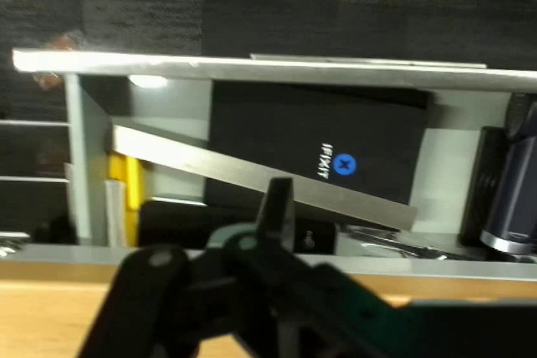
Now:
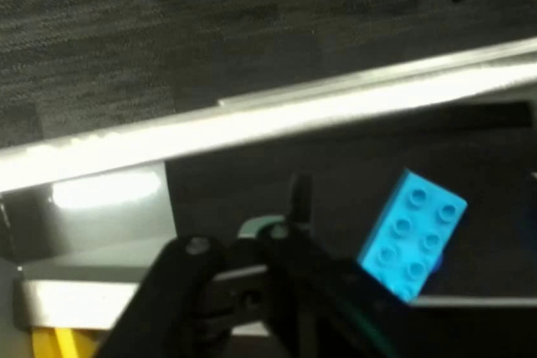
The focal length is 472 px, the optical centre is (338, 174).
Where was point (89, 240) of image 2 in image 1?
[153, 111]
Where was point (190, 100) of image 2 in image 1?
[216, 16]
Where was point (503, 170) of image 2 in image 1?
[407, 129]
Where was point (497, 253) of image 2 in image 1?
[392, 177]
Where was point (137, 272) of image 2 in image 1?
[177, 139]
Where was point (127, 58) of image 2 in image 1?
out of view
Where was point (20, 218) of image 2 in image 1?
[114, 89]
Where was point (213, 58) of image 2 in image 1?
out of view
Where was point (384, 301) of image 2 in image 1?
on the gripper
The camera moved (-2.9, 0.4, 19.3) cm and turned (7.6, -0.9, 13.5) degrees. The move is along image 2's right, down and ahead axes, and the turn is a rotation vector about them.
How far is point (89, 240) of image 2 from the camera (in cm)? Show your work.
Same point in image 1: (153, 111)
Lens distortion: small
Without the rotation = (153, 111) rotated by (-7.6, 0.9, -13.5) degrees = (160, 217)
Shift in x = 160 - 89 = 71 px
Pixels from centre = 160 - 338 = -178 px
Depth = (focal length * move right - pixels from centre * move ahead) / shift = (472 * (-2.9) - (-178) * 19.3) / 71 = (-1368.8 - (-3435.4)) / 71 = 2066.6 / 71 = 29.1 cm
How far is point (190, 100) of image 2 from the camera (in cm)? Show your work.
Same point in image 1: (216, 16)
Lens distortion: small
Without the rotation = (216, 16) rotated by (-7.6, 0.9, -13.5) degrees = (202, 113)
Shift in y = 113 - 100 = 13 px
Pixels from centre = 113 - 174 = -61 px
Depth = (focal length * move down - pixels from centre * move ahead) / shift = (472 * 0.4 - (-61) * 19.3) / 13 = (188.8 - (-1177.3)) / 13 = 1366.1 / 13 = 105.1 cm
